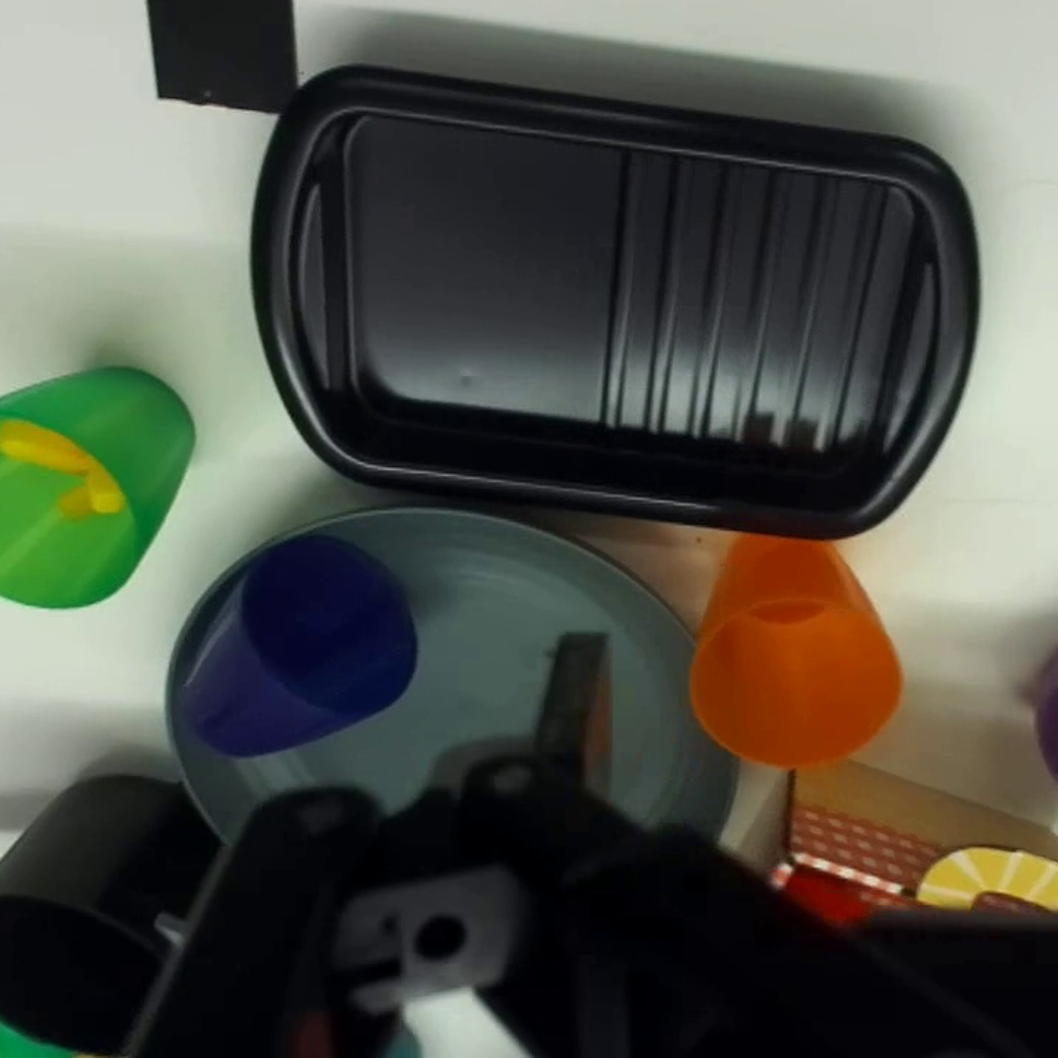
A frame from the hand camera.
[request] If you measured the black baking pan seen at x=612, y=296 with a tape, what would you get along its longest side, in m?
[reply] Approximately 0.256 m.
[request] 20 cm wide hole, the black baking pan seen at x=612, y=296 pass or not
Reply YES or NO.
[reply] YES.
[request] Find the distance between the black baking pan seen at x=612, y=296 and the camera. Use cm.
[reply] Approximately 40.7 cm.
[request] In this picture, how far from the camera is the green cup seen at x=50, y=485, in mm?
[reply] Approximately 422 mm.
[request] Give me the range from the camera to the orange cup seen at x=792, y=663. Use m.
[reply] Approximately 0.458 m.
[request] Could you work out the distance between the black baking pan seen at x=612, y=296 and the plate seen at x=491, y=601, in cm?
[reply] Approximately 14.9 cm.
